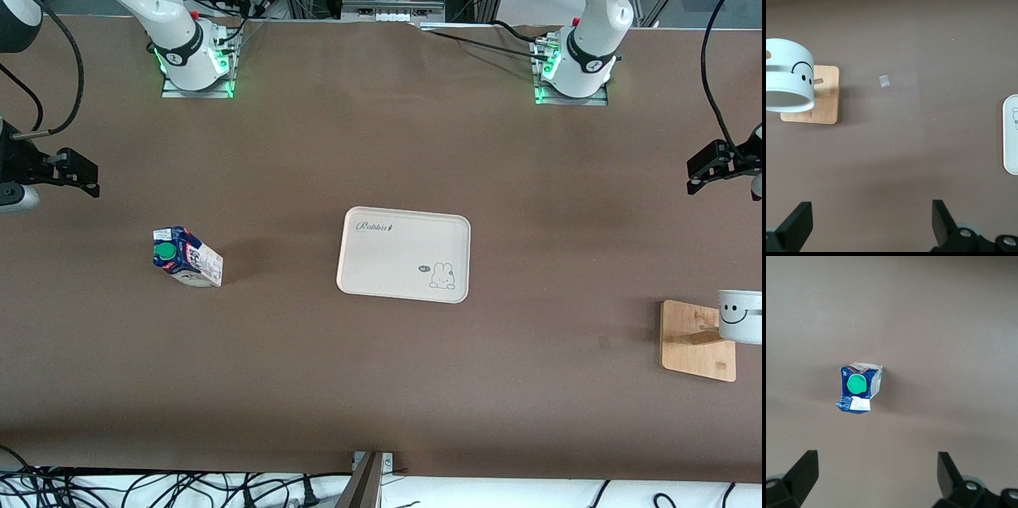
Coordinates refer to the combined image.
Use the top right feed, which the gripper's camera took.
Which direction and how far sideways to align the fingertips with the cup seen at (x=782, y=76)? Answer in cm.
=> left 13.1 cm
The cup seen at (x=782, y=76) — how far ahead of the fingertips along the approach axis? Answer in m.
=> 0.122 m
